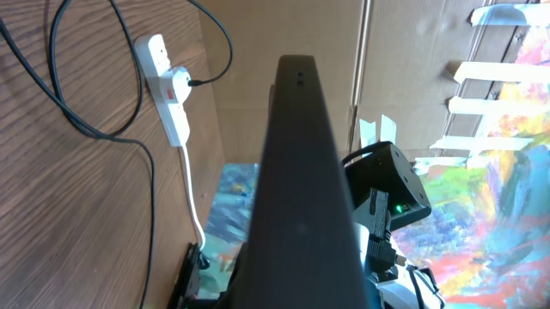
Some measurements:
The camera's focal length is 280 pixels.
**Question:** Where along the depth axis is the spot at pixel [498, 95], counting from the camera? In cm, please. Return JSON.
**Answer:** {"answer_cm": 84.2}

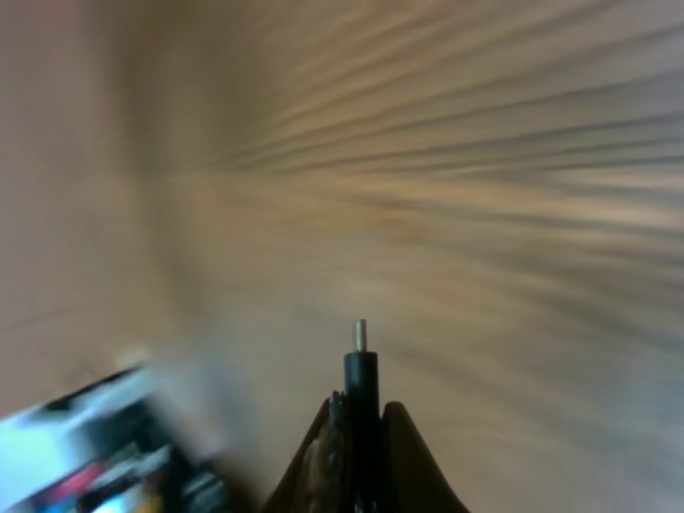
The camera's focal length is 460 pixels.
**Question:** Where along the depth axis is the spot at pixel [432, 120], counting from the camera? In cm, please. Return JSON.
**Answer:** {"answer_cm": 14.4}

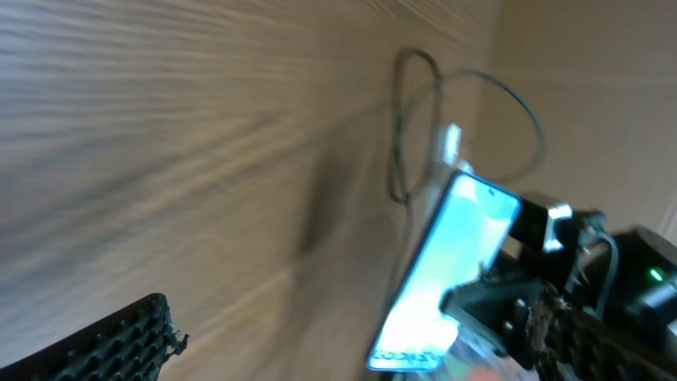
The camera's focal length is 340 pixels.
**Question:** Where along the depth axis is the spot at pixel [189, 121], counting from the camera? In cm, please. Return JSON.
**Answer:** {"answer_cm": 16.6}

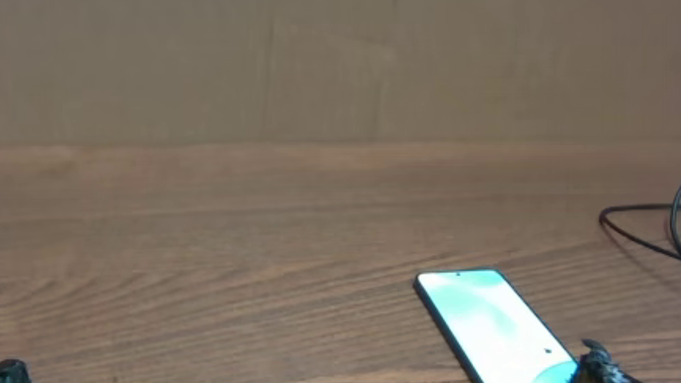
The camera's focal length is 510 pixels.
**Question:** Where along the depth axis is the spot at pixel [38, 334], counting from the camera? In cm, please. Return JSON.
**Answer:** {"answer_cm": 30.6}

